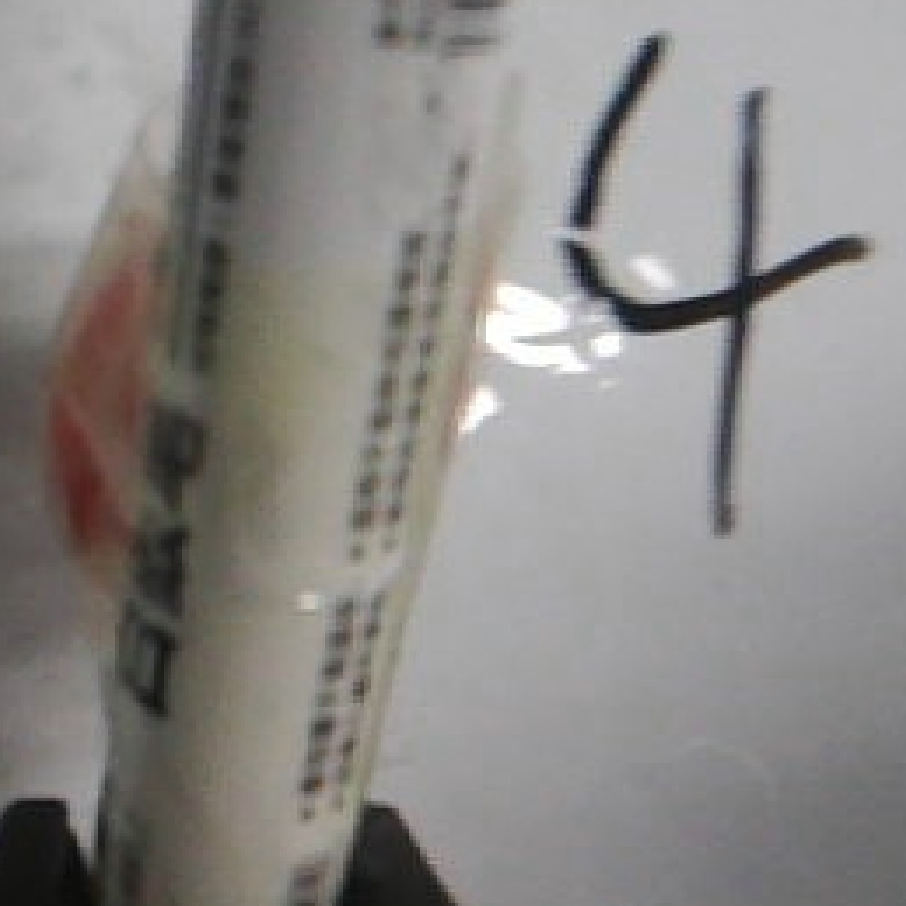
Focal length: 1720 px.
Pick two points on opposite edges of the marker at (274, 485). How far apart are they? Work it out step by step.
Actual size ≈ 1.6 cm
Edge pixels: (146, 468), (430, 507)
Size in the image = √((430 − 146)² + (507 − 468)²) = 287 px
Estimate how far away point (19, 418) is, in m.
0.134
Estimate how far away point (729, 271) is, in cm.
16.6
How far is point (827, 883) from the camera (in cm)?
19.1
